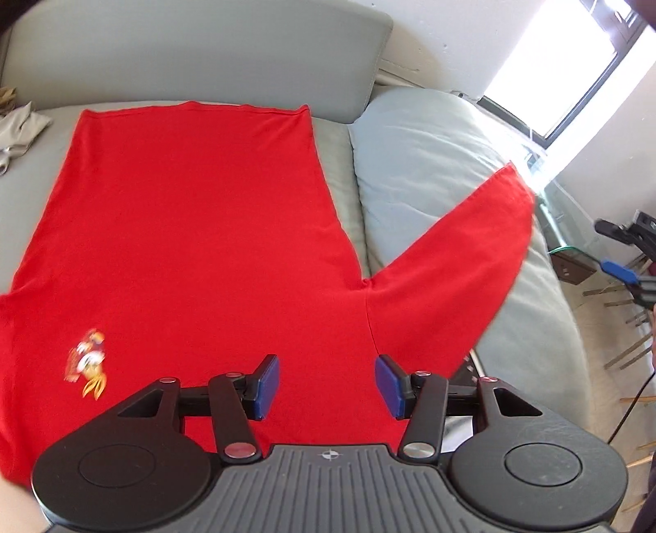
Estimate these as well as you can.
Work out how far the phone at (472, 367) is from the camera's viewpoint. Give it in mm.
approx. 284 mm
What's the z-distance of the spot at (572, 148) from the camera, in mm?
approx. 792 mm
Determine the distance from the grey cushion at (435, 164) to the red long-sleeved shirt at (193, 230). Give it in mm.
approx. 346 mm
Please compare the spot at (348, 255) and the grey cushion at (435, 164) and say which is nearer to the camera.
the spot at (348, 255)
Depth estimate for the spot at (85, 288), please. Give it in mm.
approx. 212 mm
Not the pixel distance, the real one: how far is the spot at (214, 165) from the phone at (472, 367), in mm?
approx. 387 mm
